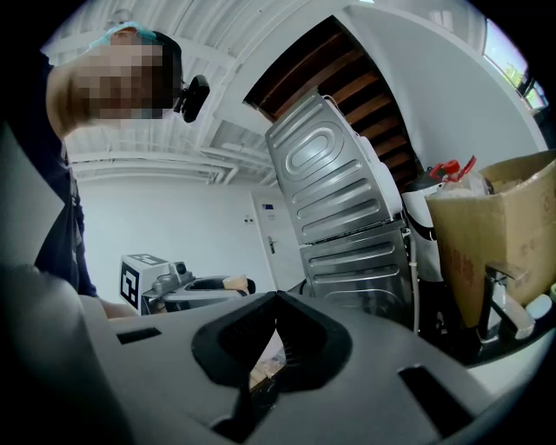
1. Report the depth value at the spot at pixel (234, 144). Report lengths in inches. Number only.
60.6
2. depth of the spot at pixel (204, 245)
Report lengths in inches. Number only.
65.3
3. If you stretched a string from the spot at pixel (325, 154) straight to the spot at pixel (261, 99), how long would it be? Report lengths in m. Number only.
1.234
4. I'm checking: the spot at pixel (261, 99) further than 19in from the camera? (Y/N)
Y.
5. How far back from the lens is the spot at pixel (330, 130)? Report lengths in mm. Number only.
542
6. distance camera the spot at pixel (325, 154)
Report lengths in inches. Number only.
22.7
